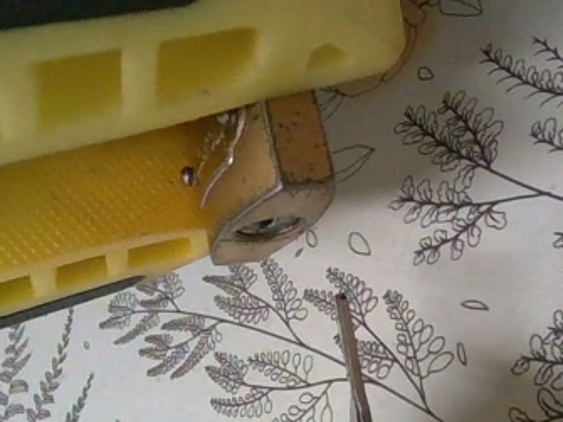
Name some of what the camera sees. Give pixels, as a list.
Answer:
- slim yellowish-metal key (357,395)
- small brass-toned metal padlock (271,177)

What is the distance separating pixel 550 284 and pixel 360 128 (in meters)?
0.057

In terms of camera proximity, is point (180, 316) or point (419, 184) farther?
point (180, 316)

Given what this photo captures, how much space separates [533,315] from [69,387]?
131 mm

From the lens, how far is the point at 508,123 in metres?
0.111

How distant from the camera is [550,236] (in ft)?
0.322

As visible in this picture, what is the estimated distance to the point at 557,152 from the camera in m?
0.103

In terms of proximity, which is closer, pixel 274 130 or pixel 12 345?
pixel 274 130

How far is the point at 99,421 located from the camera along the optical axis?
165mm

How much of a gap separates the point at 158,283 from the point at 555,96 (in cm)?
10.6

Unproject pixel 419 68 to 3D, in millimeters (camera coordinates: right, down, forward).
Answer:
(28, -29, 132)

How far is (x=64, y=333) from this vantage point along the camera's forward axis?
19.3 cm

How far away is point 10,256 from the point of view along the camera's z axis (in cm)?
9.7

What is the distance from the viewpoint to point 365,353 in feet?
0.377

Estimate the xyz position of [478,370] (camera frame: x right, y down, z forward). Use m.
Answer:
(0.031, 0.025, 0.098)

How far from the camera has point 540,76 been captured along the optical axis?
0.110m

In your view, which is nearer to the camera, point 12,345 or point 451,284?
point 451,284

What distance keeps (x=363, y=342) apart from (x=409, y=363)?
0.036ft
